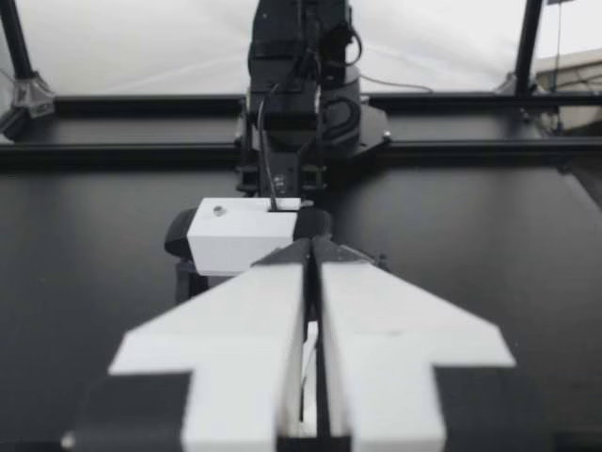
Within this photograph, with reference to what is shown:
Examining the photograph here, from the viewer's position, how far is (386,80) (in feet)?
3.365

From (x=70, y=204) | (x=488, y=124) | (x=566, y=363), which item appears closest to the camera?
(x=566, y=363)

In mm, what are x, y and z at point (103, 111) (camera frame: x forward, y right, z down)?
(909, -327, -169)

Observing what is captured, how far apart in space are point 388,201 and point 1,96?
608 mm

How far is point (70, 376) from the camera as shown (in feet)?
1.519

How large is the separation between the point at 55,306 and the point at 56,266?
0.210 feet

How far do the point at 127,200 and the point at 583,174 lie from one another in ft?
1.762

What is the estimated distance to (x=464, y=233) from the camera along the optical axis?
0.618 meters

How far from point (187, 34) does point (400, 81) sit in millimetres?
371

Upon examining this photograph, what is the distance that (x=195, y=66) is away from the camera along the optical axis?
3.458 ft

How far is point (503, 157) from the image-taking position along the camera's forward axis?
0.757 m

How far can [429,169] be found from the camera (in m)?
0.736

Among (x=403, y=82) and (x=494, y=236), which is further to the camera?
(x=403, y=82)

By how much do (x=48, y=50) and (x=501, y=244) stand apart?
30.78 inches

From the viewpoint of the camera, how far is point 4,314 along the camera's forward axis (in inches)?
20.62

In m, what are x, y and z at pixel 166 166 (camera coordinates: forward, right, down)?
(0.754, -0.192, -0.071)

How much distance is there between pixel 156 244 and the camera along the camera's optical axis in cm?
61.0

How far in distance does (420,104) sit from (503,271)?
0.406 meters

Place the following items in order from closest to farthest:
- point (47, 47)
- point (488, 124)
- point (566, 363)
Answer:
1. point (566, 363)
2. point (488, 124)
3. point (47, 47)

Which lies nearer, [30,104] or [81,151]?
[81,151]

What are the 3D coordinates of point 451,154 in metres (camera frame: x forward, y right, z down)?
(0.760, 0.167, -0.086)

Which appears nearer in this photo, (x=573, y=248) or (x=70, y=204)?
(x=573, y=248)

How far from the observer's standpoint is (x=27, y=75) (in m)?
0.895
